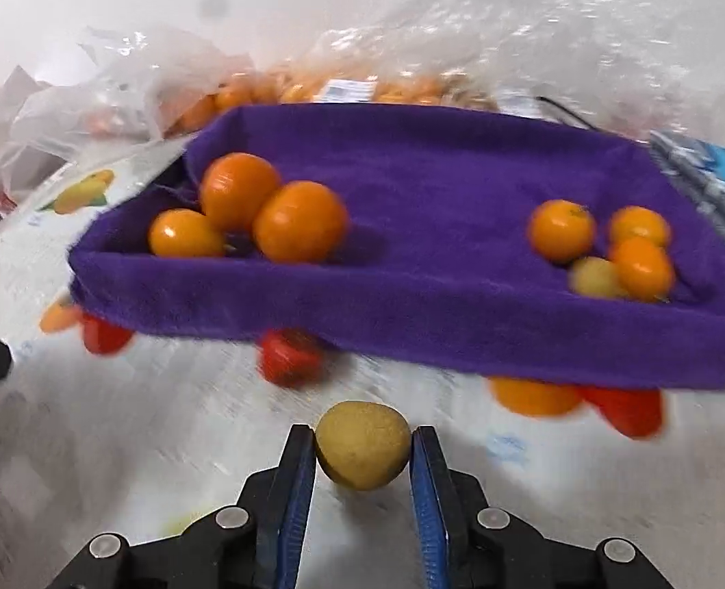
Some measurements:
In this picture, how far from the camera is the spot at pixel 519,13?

Around 34.1 cm.

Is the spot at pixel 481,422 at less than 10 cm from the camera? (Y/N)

N.

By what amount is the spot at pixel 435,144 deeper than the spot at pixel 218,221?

Around 11.0 cm.

